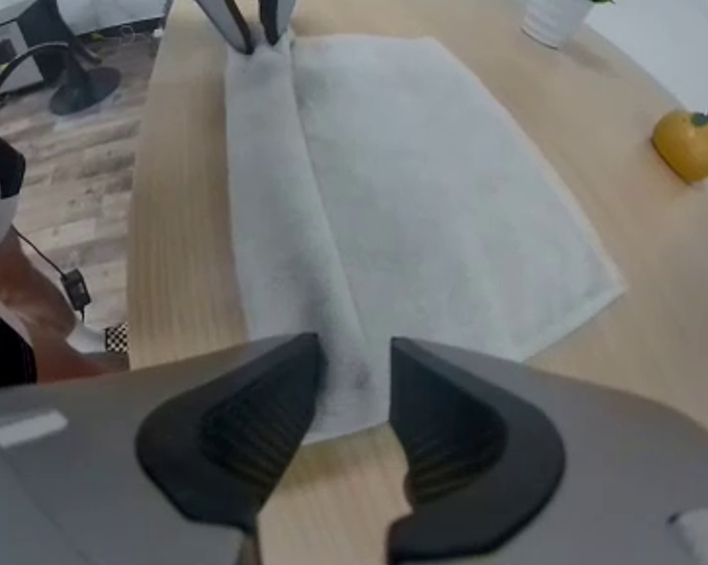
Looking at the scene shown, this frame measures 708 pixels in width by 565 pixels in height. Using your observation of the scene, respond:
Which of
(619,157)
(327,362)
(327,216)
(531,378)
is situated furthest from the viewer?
(619,157)

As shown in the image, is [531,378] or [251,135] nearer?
[531,378]

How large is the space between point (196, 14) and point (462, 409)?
1.299 ft

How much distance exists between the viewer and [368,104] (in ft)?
0.609

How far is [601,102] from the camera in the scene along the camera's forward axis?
0.859ft

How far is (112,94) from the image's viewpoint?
41.41 inches

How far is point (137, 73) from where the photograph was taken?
112.6 centimetres

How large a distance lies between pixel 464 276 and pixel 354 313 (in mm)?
59

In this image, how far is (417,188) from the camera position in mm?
163

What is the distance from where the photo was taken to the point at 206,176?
145 millimetres

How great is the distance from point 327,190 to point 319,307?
0.065m

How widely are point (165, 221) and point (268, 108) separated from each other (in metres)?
0.100

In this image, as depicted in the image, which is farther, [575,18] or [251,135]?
[575,18]

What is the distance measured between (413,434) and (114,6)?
2.512m

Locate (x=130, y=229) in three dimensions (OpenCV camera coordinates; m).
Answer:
(-0.113, -0.020, 0.128)

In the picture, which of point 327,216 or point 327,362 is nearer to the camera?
point 327,362

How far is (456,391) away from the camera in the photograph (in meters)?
0.082

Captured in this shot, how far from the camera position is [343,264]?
5.51 inches

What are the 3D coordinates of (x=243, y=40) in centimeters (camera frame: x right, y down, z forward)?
(-8.9, -18.0, 16.8)

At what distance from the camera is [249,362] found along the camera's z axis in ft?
0.300

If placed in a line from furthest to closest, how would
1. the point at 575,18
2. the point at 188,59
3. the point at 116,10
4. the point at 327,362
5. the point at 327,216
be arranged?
the point at 116,10 > the point at 575,18 > the point at 188,59 > the point at 327,216 > the point at 327,362

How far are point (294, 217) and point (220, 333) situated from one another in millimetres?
64

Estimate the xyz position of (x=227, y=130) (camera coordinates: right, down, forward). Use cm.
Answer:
(-8.1, -9.1, 15.9)
